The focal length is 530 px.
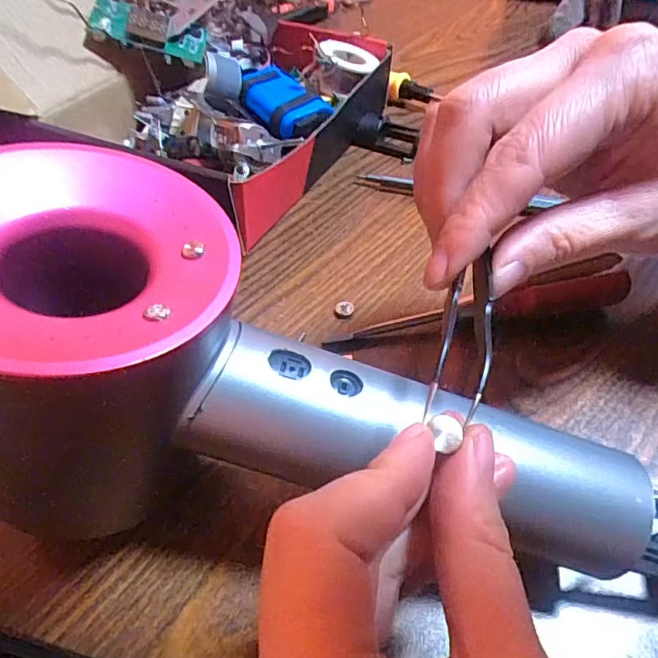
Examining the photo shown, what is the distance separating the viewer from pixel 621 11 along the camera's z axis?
16.80 inches

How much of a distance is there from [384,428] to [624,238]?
8.9 cm

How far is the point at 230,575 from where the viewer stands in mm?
170

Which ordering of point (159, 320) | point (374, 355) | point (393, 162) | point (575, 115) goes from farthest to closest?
point (393, 162) > point (374, 355) > point (575, 115) > point (159, 320)

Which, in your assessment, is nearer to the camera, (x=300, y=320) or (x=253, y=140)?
(x=300, y=320)

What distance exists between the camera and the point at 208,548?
176 millimetres

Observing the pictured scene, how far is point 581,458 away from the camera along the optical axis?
157 mm

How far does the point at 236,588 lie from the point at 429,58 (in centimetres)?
43.9

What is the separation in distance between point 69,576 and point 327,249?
0.187 m

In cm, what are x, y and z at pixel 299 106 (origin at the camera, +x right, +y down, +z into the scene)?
(-1.8, -13.3, 31.5)

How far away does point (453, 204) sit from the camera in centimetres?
14.6

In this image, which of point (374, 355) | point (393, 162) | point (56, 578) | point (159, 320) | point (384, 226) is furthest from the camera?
point (393, 162)

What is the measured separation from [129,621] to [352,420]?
9.4 centimetres

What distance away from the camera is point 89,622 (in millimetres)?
160

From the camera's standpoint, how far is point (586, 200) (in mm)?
154

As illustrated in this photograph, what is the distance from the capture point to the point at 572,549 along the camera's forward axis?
14.7cm

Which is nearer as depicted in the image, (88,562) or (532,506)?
(532,506)

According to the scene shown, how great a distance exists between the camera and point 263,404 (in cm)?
14.2

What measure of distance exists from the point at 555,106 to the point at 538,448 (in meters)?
0.095

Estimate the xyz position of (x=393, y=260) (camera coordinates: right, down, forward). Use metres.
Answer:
(0.034, -0.036, 0.280)

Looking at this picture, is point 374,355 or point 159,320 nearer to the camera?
point 159,320

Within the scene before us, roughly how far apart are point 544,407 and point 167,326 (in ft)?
0.539

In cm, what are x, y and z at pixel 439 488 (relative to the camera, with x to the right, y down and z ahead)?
(2.4, 3.4, 11.3)
